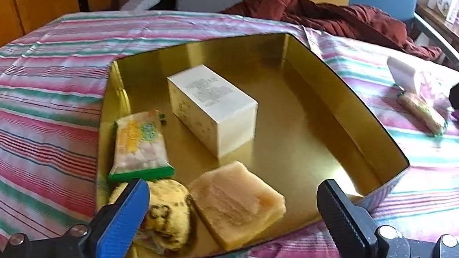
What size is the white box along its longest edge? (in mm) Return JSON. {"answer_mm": 112}
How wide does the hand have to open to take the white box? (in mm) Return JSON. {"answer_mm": 71}
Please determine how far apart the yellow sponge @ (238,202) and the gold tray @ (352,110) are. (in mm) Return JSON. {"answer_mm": 179}
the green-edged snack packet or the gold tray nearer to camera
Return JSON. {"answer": "green-edged snack packet"}
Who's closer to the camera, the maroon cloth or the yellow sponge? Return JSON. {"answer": "yellow sponge"}
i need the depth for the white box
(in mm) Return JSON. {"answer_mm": 230}
